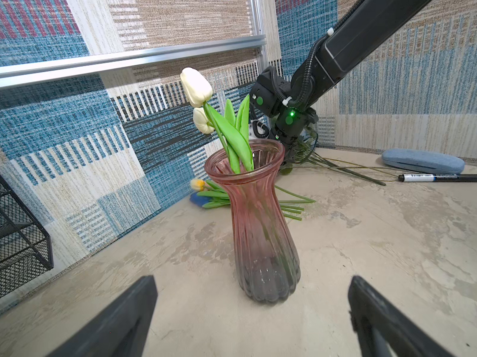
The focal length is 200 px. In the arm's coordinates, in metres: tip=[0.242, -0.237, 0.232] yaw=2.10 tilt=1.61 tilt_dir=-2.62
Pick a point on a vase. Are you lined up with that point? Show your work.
Vase: pixel (264, 246)
Going straight down, the gripper lands: below the image
Error right in the image ≈ -0.001 m
Error up in the image ≈ 0.137 m
Image right, in the arm's axes = (cos(yaw), sin(yaw)) = (cos(2.10), sin(2.10)) = (-0.505, 0.863)
Image up, in the arm's axes = (-sin(yaw), cos(yaw)) = (-0.863, -0.505)
Move = error right × image right + error up × image up = -0.001 × (-0.505, 0.863) + 0.137 × (-0.863, -0.505) = (-0.118, -0.070) m
New position = tip + move = (0.242, -0.237) + (-0.118, -0.070) = (0.124, -0.307) m
Distance to move = √((-0.118)² + (-0.070)²) = 0.137 m
Lined up (within 0.02 m)? 0.137 ≥ 0.02, so no
